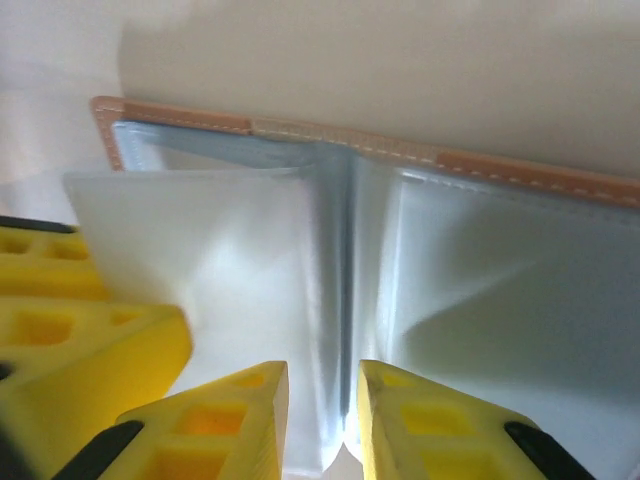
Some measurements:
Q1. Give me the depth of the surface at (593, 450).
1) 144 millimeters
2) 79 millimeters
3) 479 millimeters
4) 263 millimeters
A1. 2)

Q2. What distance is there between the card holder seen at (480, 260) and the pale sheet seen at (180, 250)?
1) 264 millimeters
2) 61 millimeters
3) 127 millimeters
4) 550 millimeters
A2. 2)

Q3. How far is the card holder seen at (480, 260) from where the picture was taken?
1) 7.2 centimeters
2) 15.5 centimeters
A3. 1)

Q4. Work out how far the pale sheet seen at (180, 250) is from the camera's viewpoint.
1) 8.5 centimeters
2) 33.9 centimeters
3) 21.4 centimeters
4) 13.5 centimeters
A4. 1)

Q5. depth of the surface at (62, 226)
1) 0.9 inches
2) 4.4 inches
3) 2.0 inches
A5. 2)

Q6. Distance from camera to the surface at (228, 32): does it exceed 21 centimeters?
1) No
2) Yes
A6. 1)

